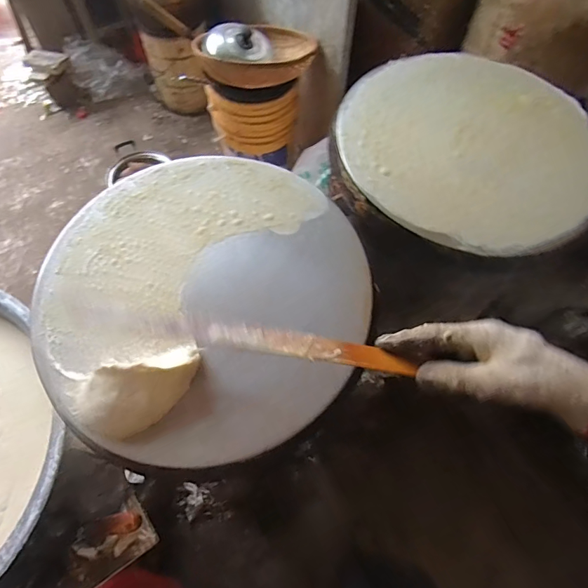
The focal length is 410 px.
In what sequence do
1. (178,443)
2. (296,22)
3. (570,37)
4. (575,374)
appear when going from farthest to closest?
1. (296,22)
2. (570,37)
3. (178,443)
4. (575,374)

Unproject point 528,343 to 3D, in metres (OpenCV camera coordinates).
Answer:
(0.188, 0.040, 0.324)

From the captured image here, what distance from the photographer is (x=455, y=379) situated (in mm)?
335

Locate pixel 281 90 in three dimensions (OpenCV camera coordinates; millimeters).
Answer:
(-39, -620, 1272)

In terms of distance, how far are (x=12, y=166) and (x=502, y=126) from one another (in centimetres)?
180.3

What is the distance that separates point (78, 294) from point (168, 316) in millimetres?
112

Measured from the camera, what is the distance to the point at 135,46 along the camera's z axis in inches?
72.98

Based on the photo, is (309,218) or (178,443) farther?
(309,218)

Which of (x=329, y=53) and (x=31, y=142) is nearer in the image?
(x=329, y=53)

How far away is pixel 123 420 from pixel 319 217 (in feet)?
1.067

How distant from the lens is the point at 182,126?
175.6cm

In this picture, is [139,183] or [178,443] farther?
[139,183]

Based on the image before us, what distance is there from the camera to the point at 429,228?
53.5 cm

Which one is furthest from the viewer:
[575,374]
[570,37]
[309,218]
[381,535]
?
[381,535]

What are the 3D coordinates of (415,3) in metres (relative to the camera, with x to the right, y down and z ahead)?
(0.304, -0.727, 1.051)

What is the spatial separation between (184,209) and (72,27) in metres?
1.813

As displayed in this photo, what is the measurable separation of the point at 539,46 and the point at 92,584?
1299mm

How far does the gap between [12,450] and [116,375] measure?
0.368 m

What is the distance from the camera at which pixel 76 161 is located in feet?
5.518

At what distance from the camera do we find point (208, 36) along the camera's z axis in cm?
122.1

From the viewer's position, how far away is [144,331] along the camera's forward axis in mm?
453

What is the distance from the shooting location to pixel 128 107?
70.20 inches

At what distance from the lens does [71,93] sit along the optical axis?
1.776 meters
